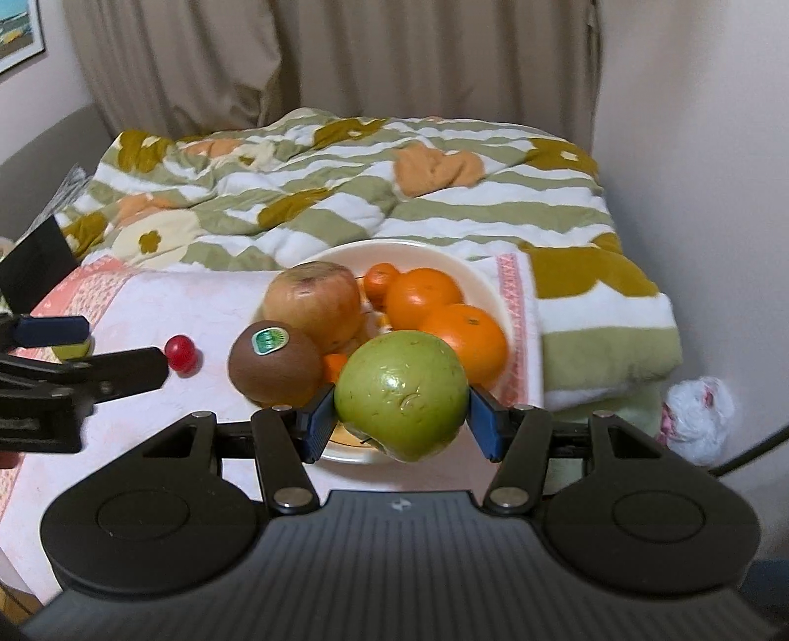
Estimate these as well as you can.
Of the two, the green fruit seen at (401, 392) and the plate, the farther is the plate.
The green fruit seen at (401, 392) measures 5 cm across.
Measured from the camera, the red cherry tomato seen at (179, 350) is 27 cm away.
